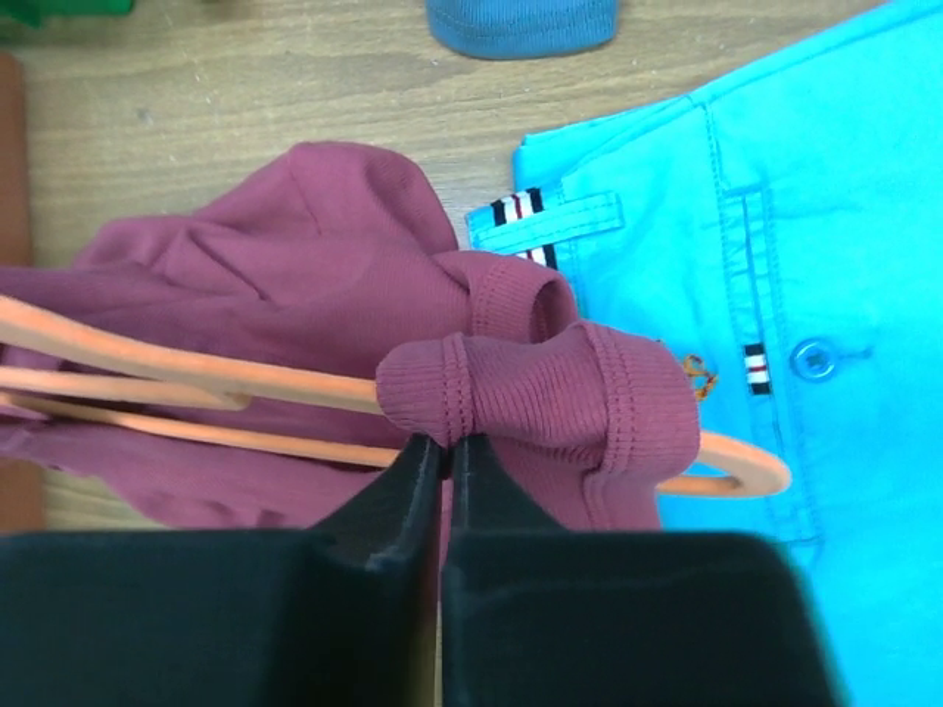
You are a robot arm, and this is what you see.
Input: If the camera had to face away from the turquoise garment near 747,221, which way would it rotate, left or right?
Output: Left.
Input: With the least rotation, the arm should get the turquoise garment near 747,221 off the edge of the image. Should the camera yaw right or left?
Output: Left.
